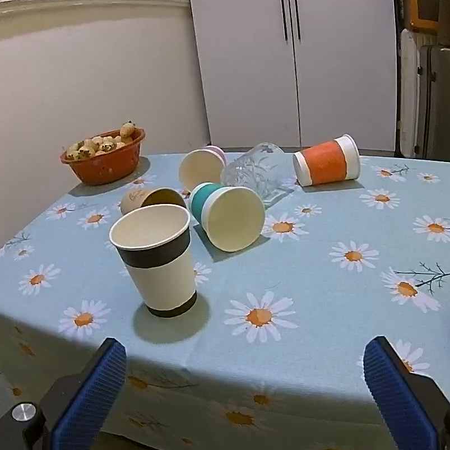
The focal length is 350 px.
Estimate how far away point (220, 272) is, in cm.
37.3
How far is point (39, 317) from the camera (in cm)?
34.0
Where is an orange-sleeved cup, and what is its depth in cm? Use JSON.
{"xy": [326, 161], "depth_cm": 48.6}
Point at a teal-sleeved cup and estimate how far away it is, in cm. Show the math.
Position in the image: (226, 215)
Edge pixels: (222, 251), (229, 186)
Size in pixels = √((229 - 222)² + (251 - 186)²) = 65 px
Real size ≈ 7.4 cm
Distance = focal length × real size / size in pixels = 350 × 7.4 / 65 = 39.8 cm
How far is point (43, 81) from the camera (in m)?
0.776
